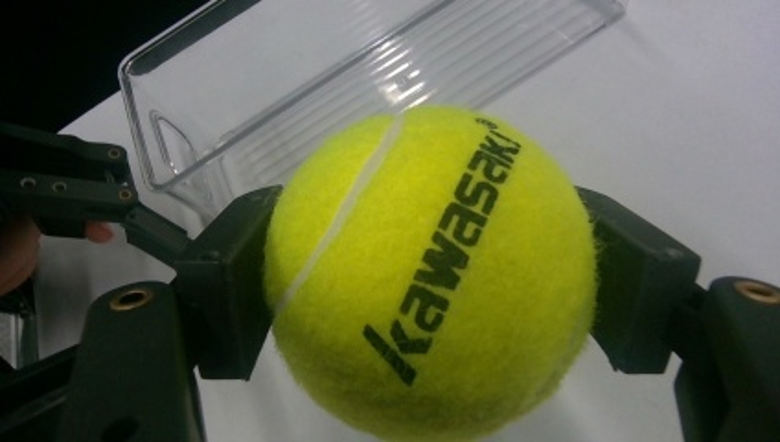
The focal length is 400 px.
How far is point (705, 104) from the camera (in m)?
0.190
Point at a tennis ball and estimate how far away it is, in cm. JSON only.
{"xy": [431, 251], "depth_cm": 6.5}
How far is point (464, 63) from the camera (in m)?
0.239
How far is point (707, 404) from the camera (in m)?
0.065
